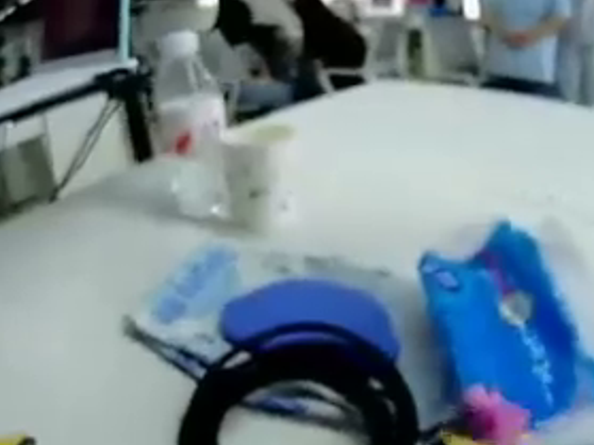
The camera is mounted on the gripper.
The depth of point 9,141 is 1573 millimetres.
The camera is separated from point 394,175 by 509 millimetres.
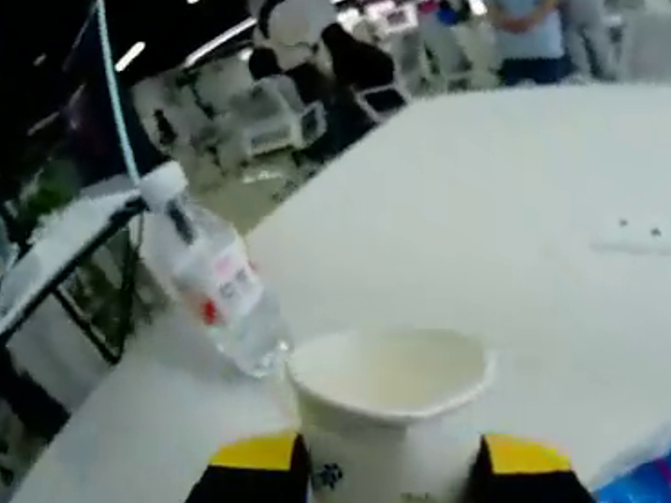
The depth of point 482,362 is 87 millimetres.
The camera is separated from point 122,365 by 397 millimetres.
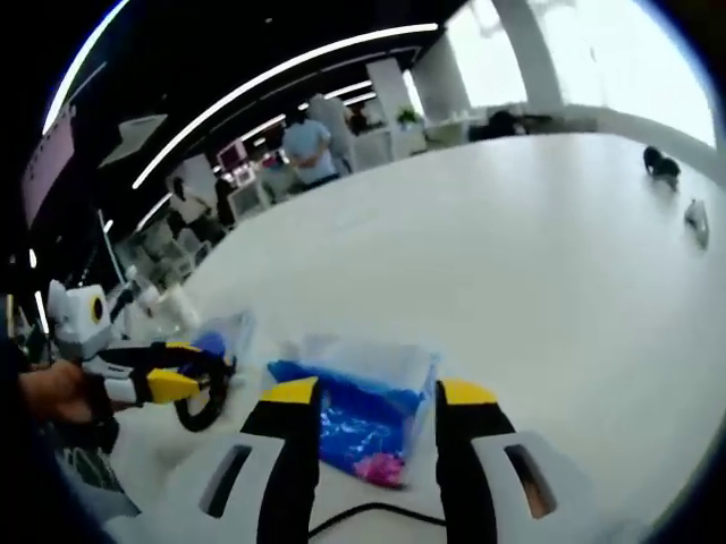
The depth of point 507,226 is 302 millimetres.
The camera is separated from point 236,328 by 294 millimetres.
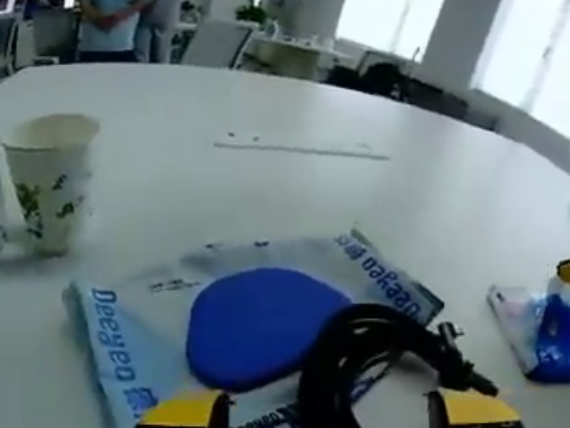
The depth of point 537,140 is 2049 millimetres.
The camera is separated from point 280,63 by 3924 millimetres.
